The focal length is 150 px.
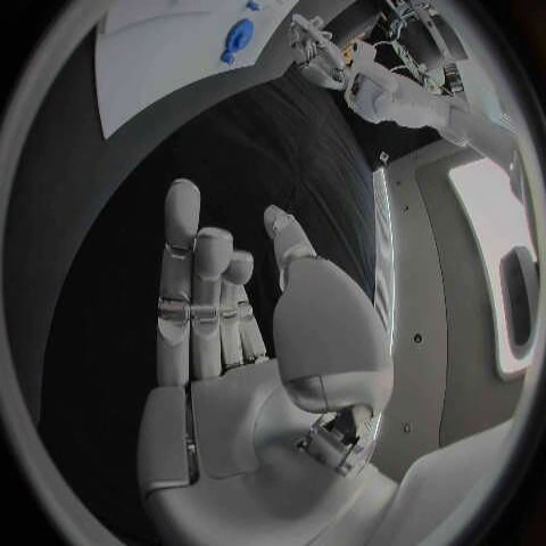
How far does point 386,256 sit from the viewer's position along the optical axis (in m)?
1.339

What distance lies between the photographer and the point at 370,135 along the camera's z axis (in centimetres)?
193.4

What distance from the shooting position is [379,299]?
3.732ft

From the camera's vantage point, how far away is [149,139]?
0.184m
